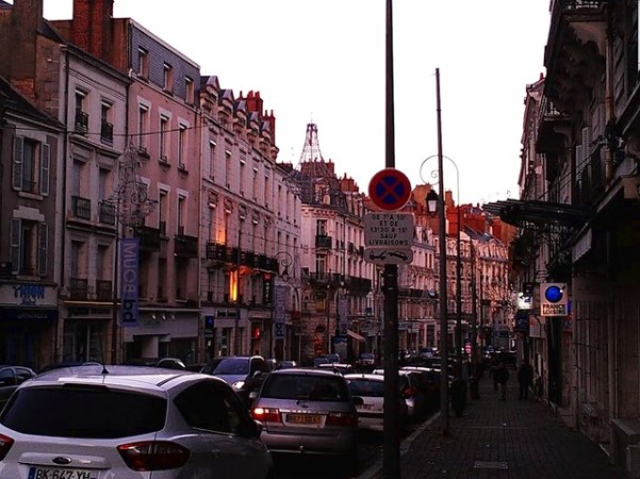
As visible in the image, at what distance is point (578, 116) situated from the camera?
2370cm

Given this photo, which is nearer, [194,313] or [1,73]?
[1,73]

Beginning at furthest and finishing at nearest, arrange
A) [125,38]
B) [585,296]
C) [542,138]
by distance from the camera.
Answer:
[125,38]
[542,138]
[585,296]

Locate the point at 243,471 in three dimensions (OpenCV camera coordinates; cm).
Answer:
(-66, 200, 887)

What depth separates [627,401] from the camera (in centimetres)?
1739

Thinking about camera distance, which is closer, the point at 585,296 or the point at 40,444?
the point at 40,444

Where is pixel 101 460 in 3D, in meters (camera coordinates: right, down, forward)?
(-1.56, 1.58, 7.32)

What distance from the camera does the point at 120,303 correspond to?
1673 inches

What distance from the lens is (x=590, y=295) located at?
64.9 feet

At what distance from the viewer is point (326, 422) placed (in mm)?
16078

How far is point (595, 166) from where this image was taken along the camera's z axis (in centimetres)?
1667

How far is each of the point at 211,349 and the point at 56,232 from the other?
18195 millimetres

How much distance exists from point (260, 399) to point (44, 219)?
23.7 metres

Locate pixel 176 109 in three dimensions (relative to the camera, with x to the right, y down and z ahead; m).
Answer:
(-7.13, -6.47, 50.88)

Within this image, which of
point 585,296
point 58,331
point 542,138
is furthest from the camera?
point 58,331

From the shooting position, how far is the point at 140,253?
46812 mm

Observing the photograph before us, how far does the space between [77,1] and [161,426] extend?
41800 mm

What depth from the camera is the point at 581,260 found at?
16.6 meters

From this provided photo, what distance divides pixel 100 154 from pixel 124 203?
234 cm

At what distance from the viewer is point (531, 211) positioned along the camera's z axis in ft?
55.1

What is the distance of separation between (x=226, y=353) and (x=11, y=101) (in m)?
25.4

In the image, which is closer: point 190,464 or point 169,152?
point 190,464

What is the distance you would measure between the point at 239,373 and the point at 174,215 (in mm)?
19884
